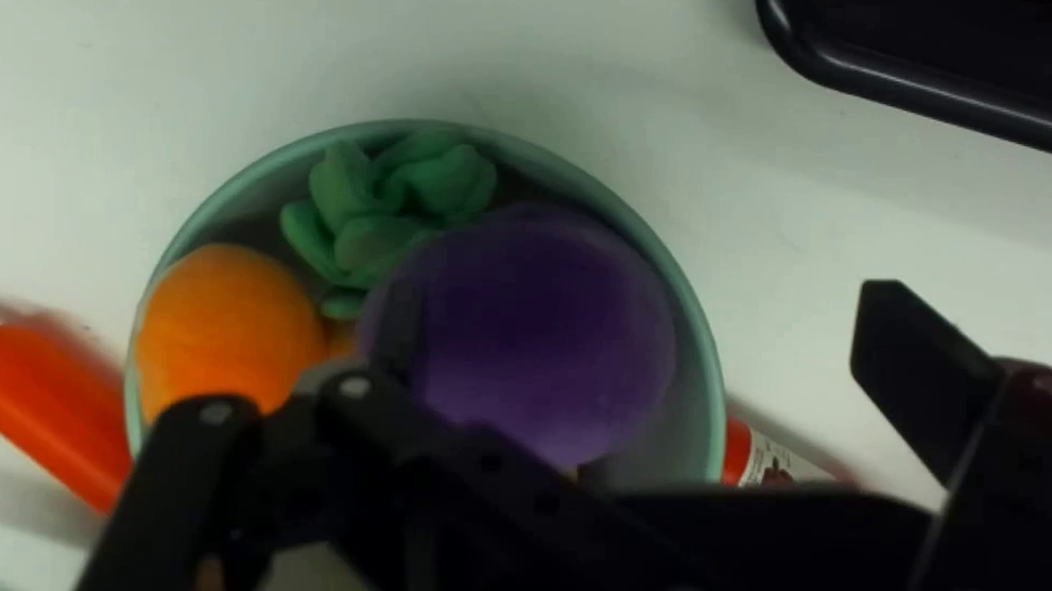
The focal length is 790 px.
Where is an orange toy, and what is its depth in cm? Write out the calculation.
Position in the image: (228, 341)
Edge pixels: (137, 336), (320, 323)
Apparent size = √((320 - 137)² + (336 - 323)²) = 183 px
Physical size ≈ 5.1 cm
Distance from the camera = focal length × physical size / apparent size = 790 × 5.1 / 183 = 22.0 cm
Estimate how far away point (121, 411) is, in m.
0.307
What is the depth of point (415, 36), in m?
0.289
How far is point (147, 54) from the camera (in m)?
0.299
